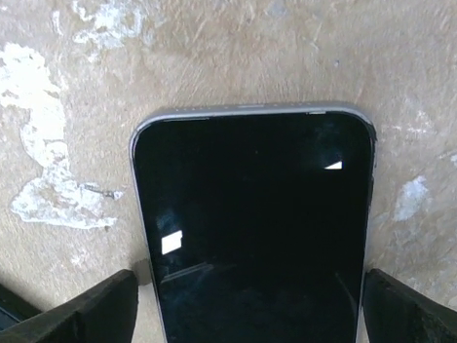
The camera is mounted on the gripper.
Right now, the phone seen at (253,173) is 0.040 meters from the gripper tips.
